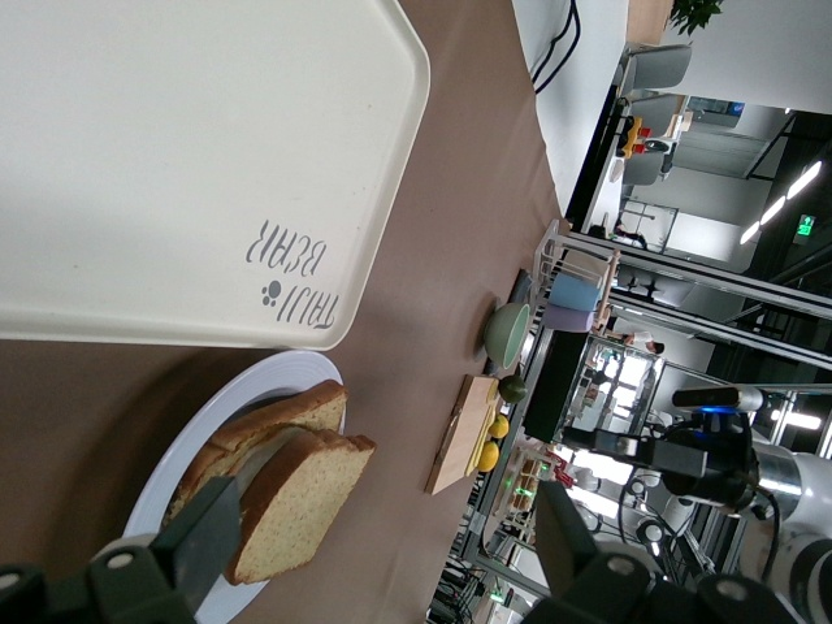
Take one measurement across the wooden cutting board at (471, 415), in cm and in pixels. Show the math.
Physical span ≈ 24.3 cm
Endpoints: (444, 488), (487, 375)
Span in pixels = √((487 − 444)² + (488 − 375)²) = 121 px
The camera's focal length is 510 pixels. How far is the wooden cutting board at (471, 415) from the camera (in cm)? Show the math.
Distance from the camera = focal length × physical span / span in pixels = 510 × 24.3 / 121 = 102.4 cm
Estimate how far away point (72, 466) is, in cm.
25.7
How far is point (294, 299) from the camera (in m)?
0.381
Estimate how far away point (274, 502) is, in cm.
30.6
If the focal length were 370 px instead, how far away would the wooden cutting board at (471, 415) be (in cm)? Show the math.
Distance from the camera = focal length × physical span / span in pixels = 370 × 24.3 / 121 = 74.3 cm
